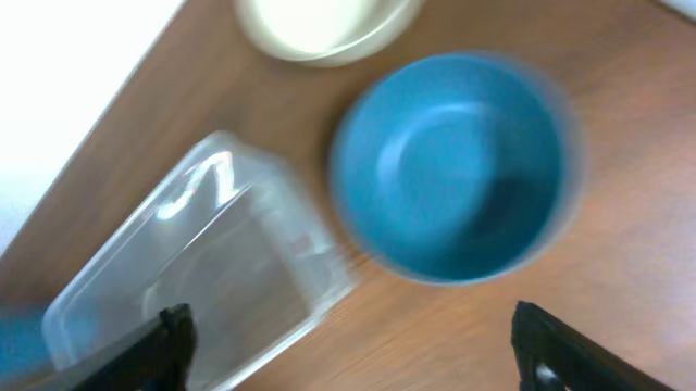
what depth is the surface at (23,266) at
It's about 60.6 centimetres away.
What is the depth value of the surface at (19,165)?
About 52.0 centimetres.
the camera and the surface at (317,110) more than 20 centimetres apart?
yes
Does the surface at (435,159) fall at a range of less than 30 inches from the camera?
yes
